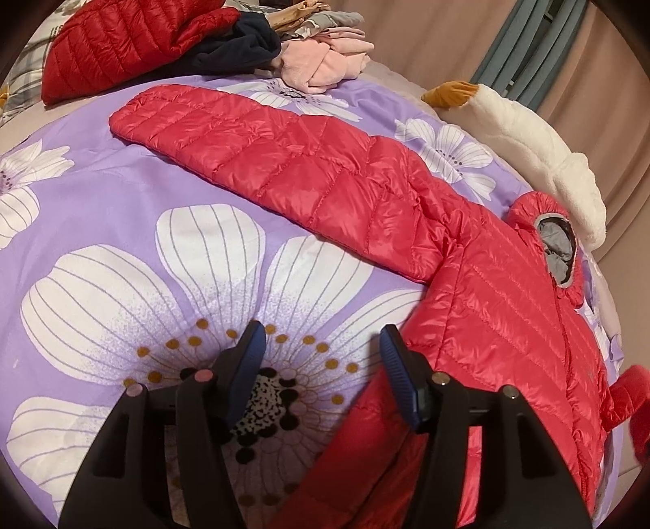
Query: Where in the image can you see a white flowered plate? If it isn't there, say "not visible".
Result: not visible
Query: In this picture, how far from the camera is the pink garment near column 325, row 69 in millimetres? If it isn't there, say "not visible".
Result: Approx. 392mm.
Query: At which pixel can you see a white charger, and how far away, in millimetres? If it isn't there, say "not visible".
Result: not visible
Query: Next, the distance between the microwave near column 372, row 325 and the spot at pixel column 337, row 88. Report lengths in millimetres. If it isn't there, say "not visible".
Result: not visible
